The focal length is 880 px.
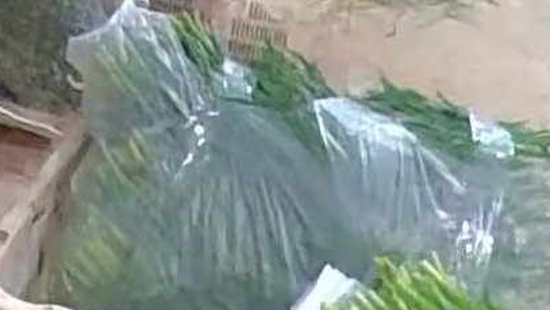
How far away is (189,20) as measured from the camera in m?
1.038

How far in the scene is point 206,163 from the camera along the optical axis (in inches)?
37.77

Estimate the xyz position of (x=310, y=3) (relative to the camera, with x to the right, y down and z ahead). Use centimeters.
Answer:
(7.6, -33.7, 199.4)

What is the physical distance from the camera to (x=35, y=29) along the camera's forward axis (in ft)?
6.294

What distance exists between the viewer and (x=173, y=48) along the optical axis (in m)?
1.005

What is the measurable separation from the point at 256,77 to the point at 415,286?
0.422 meters

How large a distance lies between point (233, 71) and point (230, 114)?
0.072 m

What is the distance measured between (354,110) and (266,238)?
0.182 metres

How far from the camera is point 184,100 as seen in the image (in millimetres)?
958

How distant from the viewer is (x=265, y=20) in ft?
6.593

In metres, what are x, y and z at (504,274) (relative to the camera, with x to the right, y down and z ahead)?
(0.248, 0.130, 0.979)

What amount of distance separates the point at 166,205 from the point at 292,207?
0.457ft

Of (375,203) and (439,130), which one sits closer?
(375,203)

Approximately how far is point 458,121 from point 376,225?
19.7cm

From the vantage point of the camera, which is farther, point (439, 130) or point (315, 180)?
point (439, 130)

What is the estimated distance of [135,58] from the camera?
3.251ft

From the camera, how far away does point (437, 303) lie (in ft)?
2.106

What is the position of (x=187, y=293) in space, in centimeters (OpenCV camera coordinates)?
(-9.6, 15.0, 94.5)

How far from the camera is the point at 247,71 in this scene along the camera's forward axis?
102.0cm

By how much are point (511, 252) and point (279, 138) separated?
0.918 ft
